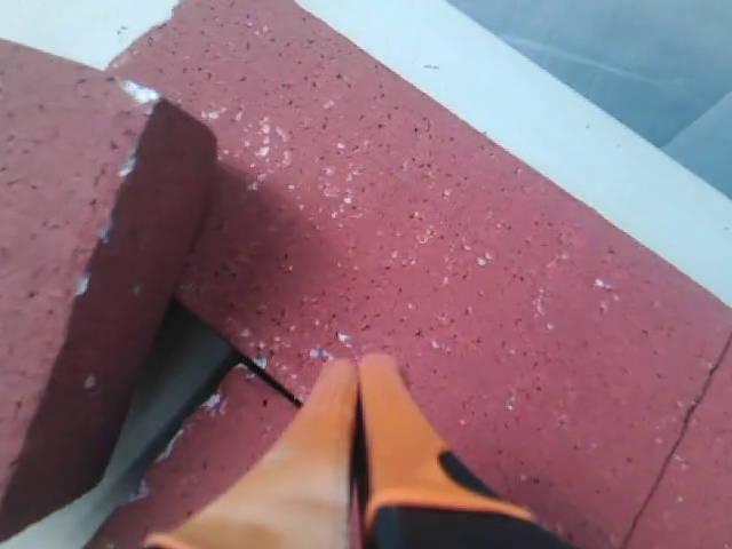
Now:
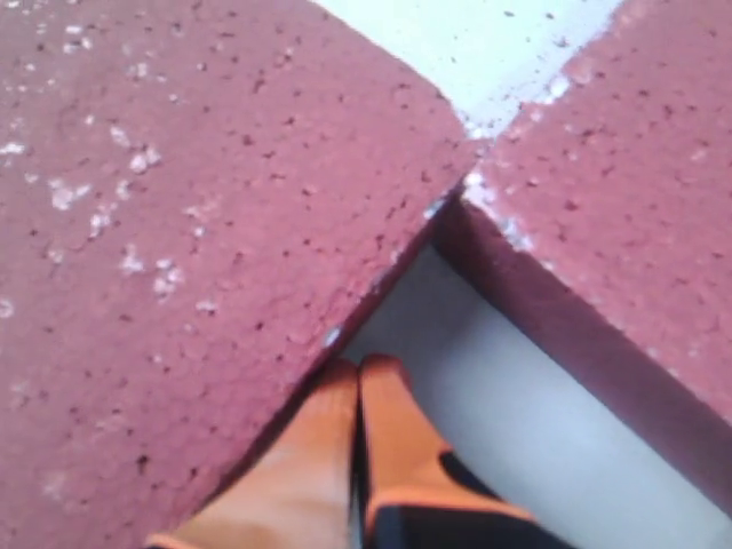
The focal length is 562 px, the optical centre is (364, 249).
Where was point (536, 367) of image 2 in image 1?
hidden
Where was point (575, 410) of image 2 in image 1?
hidden
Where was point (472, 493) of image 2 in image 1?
on the gripper
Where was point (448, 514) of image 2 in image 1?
on the gripper
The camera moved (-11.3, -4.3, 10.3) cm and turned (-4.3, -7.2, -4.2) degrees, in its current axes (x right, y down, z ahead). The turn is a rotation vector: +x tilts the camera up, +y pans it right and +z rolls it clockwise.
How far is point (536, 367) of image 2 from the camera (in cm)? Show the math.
In image 1: hidden, so can't triangulate
Depth: about 14.2 cm
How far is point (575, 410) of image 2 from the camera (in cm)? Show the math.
In image 1: hidden, so can't triangulate
Depth: about 14.0 cm
